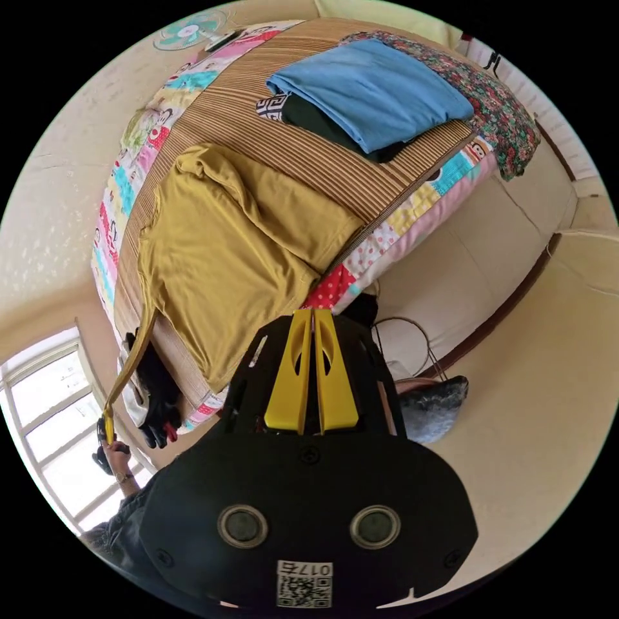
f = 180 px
Out of the spot at [444, 313] and the spot at [342, 389], closest to the camera is the spot at [342, 389].
Out of the spot at [178, 309] and the spot at [447, 329], closest to the camera is the spot at [178, 309].
Out of the spot at [447, 396] and the spot at [458, 309], closest to the camera is the spot at [447, 396].
